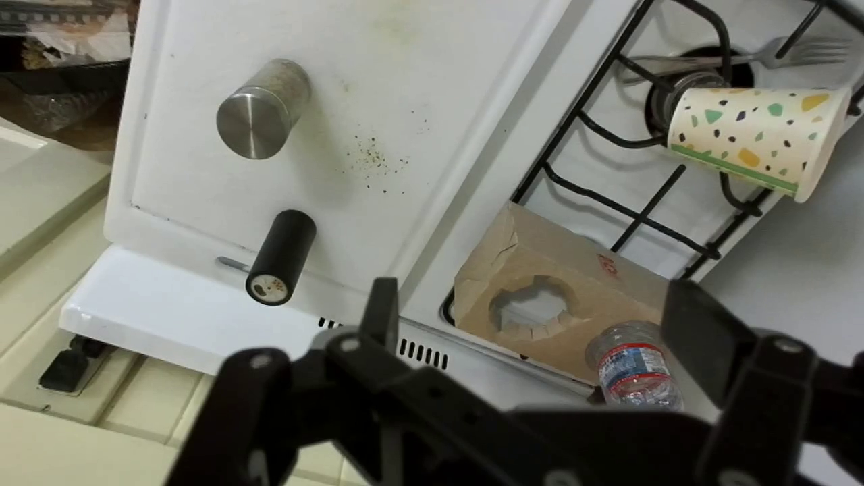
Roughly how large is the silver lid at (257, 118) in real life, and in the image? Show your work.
Physical span ≈ 4.7 cm
Endpoints: (229, 147), (278, 98)
Span in pixels = √((278 − 229)² + (147 − 98)²) = 69 px
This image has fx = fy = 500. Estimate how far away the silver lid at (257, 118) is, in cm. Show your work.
Distance = focal length × physical span / span in pixels = 500 × 4.7 / 69 = 34.1 cm
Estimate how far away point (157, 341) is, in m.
0.474
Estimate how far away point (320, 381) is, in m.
0.111
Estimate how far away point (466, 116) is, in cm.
41.9
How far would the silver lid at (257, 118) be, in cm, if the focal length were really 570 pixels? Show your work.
Distance = focal length × physical span / span in pixels = 570 × 4.7 / 69 = 38.8 cm
